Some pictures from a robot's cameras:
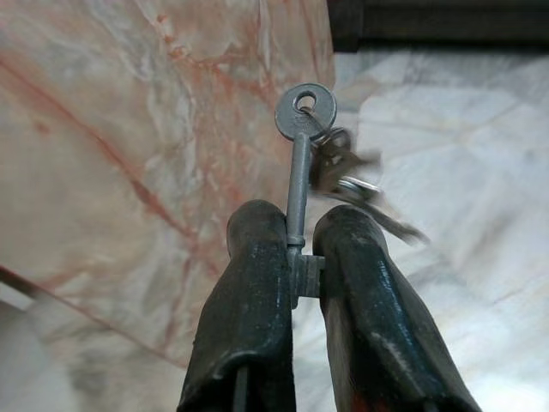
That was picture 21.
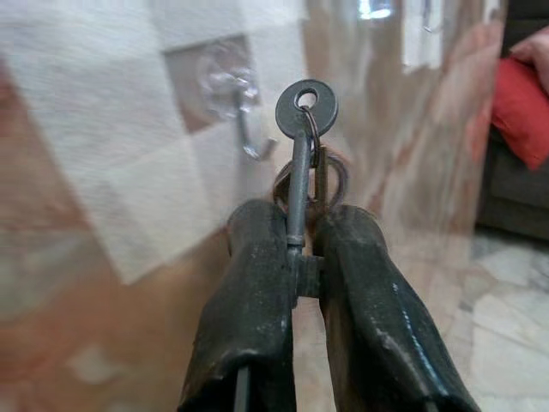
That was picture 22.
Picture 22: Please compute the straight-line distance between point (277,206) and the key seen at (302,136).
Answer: 2.3 cm
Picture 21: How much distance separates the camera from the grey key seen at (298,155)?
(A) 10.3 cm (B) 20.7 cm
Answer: A
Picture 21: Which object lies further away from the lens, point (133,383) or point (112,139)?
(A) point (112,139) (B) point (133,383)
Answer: B
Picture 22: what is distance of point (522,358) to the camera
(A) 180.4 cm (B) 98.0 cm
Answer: B
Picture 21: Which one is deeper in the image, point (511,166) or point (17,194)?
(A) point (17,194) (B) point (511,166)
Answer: B
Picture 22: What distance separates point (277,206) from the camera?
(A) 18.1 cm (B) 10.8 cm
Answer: B
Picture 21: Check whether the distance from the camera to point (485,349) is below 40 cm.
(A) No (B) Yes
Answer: A
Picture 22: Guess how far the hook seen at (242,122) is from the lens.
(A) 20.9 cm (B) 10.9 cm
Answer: B
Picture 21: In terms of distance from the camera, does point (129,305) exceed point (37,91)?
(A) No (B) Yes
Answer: B
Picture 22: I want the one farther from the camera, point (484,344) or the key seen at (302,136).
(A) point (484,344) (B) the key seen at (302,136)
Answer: A
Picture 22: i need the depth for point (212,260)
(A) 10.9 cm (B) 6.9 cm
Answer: A
